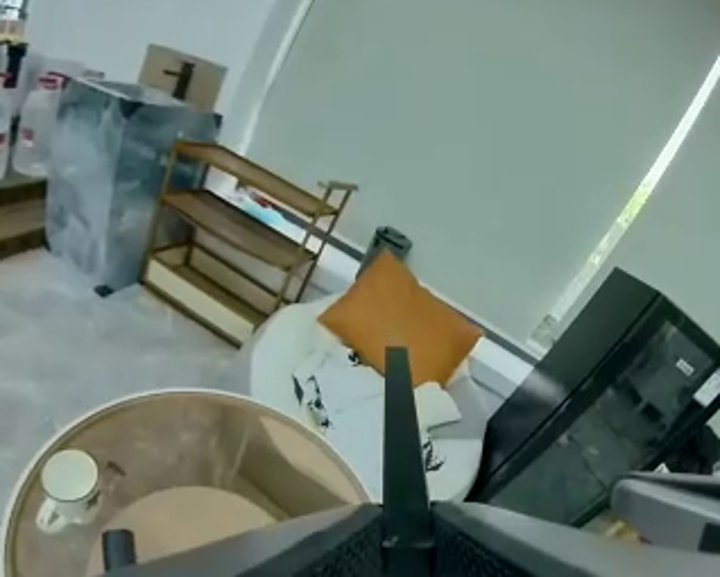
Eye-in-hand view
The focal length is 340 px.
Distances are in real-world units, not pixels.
**Question:** Give me the direct distance from the spot at column 544, row 336 to the spot at column 220, row 136. Roughly is fine. Tell me briefly.
**Answer:** It's about 175cm.

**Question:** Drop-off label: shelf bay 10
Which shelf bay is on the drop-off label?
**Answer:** Shelf bay 10

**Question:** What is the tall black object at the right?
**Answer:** It is a black cabinet with a glass-like front.

**Question:** camera to the spot at column 125, row 444 longer than camera to the point at column 610, row 397? (Y/N)
**Answer:** N

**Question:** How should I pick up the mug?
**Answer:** Grip it gently by the handle.

**Question:** how far between the spot at column 451, row 483 and the point at column 610, row 397
Roughly is fine. Tell me briefly.
**Answer:** It's about 54cm.

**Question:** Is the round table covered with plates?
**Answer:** No, there are no plates on the round table.

